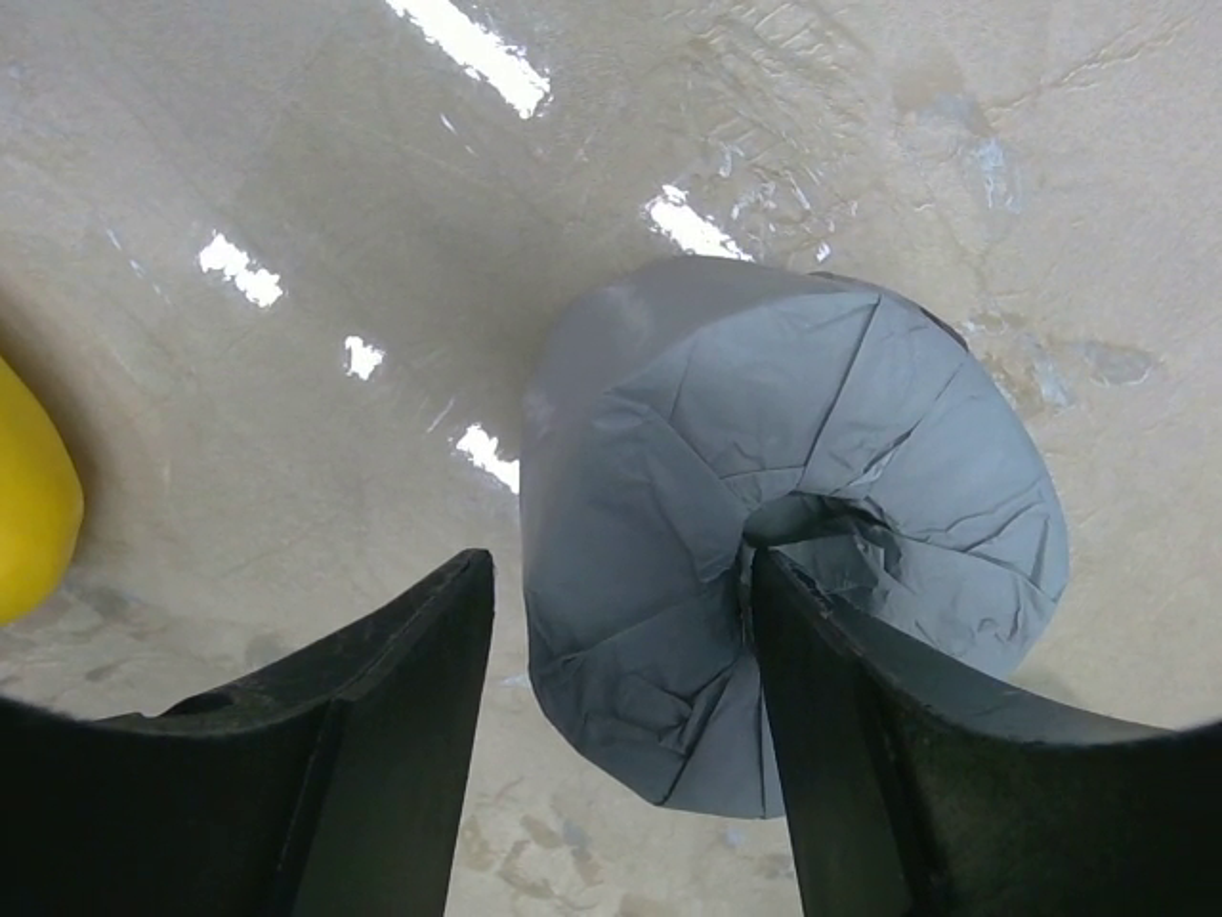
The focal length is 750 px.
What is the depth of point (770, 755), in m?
0.147
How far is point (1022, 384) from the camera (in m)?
0.249
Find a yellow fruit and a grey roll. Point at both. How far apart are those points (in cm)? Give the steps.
Yellow fruit: pixel (41, 488), depth: about 21.0 cm
Grey roll: pixel (722, 409), depth: about 12.6 cm
Gap across the image: about 18.2 cm
Depth gap = 21.0 - 12.6 = 8.4 cm
Straight-line distance = sqrt(gap across the image^2 + depth gap^2) = sqrt(18.2^2 + 8.4^2) = 20.0 cm
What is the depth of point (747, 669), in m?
0.142
